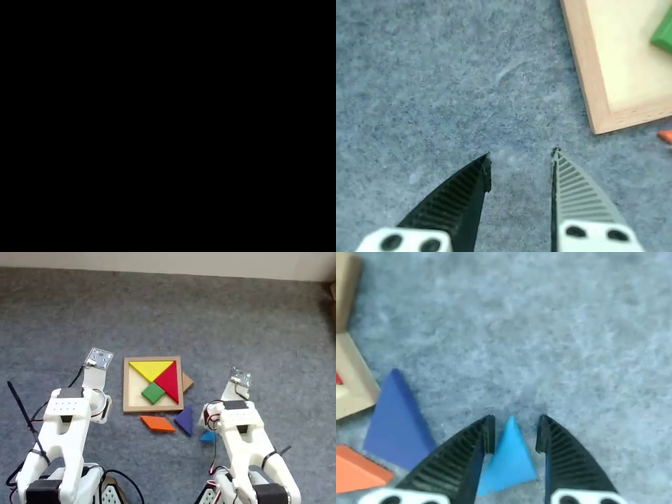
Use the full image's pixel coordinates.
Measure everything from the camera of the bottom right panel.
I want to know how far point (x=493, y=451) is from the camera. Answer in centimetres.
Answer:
11.6
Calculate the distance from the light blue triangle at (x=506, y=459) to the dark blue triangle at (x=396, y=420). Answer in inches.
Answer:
2.2
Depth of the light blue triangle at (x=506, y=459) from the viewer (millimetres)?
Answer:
113
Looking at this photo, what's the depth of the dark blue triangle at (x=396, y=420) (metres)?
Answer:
0.115
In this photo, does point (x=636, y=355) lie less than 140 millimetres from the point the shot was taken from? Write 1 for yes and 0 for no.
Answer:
1
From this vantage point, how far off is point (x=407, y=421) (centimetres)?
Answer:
11.4
